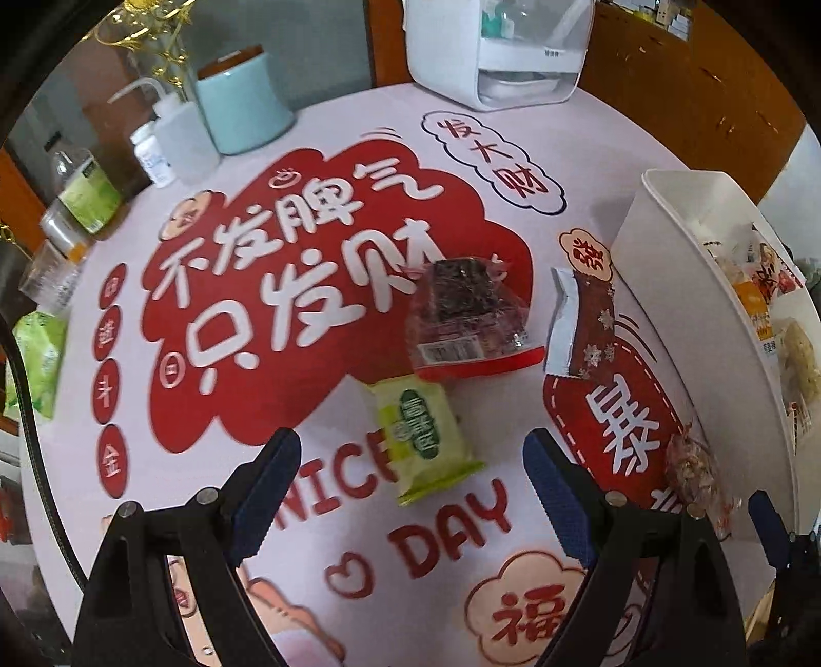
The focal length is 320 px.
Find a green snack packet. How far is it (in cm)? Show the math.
Pixel: (429, 452)
Opposite edges: (399, 377), (444, 489)
Size in pixels = √((444 − 399)² + (489 − 377)²) = 121 px
Actual size ≈ 6.5 cm
Depth = focal length × actual size / size in pixels = 320 × 6.5 / 121 = 17.2 cm
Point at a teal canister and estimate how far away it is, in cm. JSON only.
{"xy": [246, 114], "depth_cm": 26.3}
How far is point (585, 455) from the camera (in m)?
0.17
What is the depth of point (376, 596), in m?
0.14
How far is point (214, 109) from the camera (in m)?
0.24
